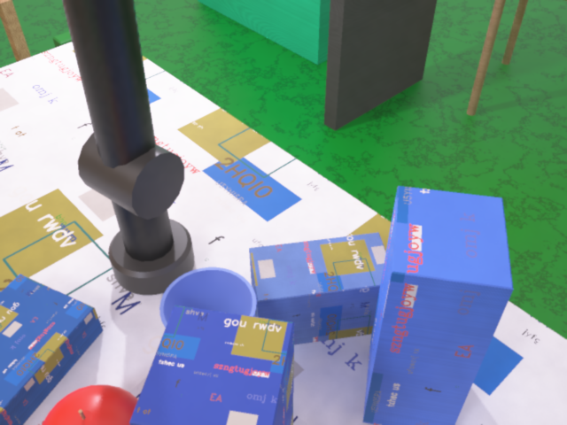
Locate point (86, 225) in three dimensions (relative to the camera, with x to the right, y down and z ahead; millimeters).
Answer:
(-221, 14, 658)

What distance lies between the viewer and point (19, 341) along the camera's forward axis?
1.657 feet

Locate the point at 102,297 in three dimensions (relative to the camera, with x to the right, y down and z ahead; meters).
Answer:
(-0.181, 0.085, 0.586)

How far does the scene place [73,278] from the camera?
603mm

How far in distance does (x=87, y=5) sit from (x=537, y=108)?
1.85m

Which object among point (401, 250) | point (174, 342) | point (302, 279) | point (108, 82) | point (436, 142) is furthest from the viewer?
point (436, 142)

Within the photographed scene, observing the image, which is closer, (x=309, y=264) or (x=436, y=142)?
(x=309, y=264)

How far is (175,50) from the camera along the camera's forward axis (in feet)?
7.38

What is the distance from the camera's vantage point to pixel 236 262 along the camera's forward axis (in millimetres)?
618

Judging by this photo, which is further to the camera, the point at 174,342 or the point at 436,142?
the point at 436,142

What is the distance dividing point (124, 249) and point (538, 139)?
159.7 centimetres

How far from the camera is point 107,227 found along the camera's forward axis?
656mm

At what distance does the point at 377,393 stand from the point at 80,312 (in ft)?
0.89

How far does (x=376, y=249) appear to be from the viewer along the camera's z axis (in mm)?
531

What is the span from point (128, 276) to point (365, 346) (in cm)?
23.5

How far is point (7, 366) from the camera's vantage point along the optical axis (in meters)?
0.49

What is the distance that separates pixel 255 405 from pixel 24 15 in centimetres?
260.0

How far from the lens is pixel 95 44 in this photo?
41.6 centimetres

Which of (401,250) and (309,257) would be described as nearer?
(401,250)

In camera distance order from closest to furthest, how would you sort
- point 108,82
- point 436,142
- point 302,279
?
point 108,82
point 302,279
point 436,142

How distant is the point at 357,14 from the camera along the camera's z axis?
1.64 m

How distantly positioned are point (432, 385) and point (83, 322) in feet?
1.00

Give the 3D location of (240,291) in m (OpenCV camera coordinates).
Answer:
(-0.036, 0.067, 0.493)
